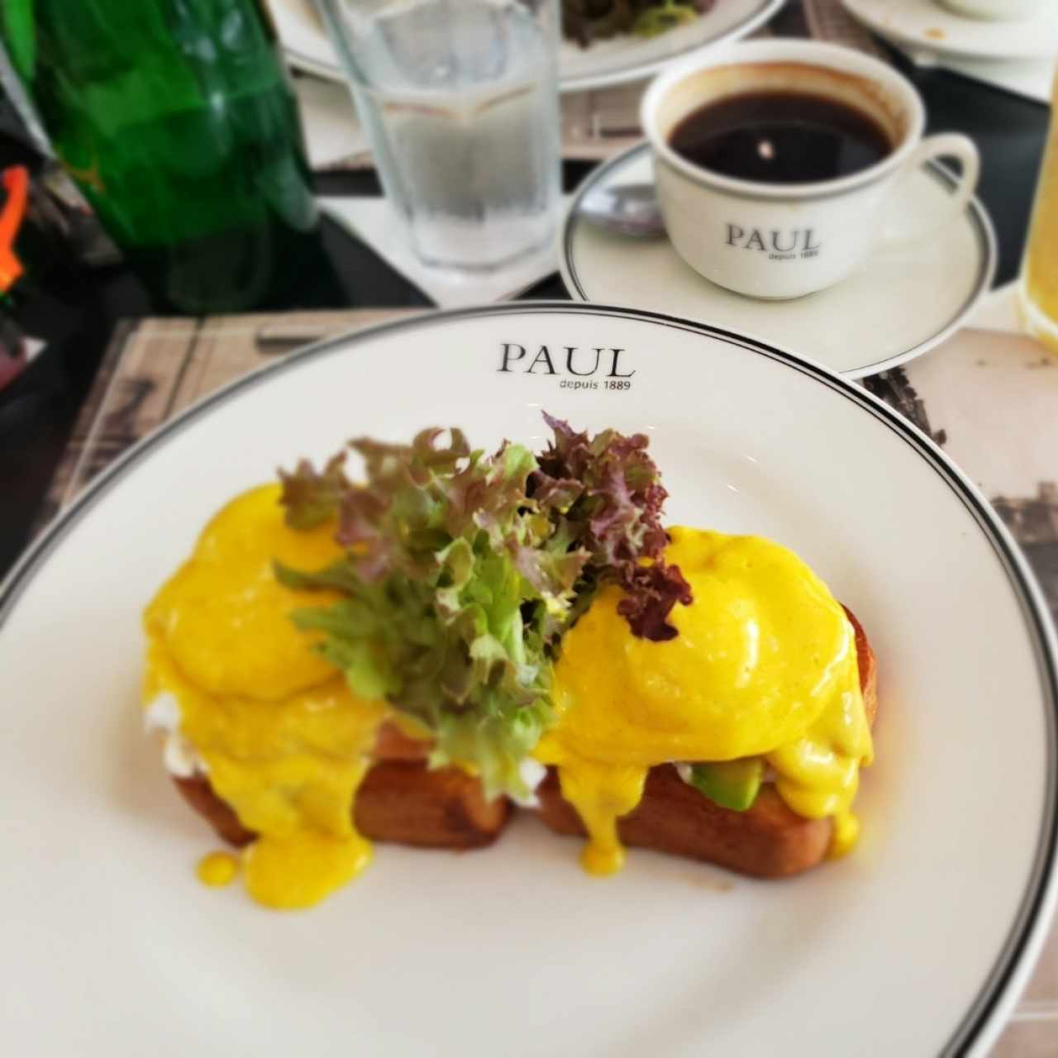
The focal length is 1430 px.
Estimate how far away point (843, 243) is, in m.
0.391
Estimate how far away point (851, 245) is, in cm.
39.4
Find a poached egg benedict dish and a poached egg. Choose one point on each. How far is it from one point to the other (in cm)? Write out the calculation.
Poached egg benedict dish: pixel (498, 668), depth: about 37.1 cm
Poached egg: pixel (713, 692), depth: about 36.6 cm
Difference in the image plane: about 5.6 cm
Depth difference = 37.1 - 36.6 = 0.5 cm
Straight-line distance = sqrt(difference in the image plane^2 + depth difference^2) = sqrt(5.6^2 + 0.5^2) = 5.6 cm
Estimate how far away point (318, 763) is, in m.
0.411
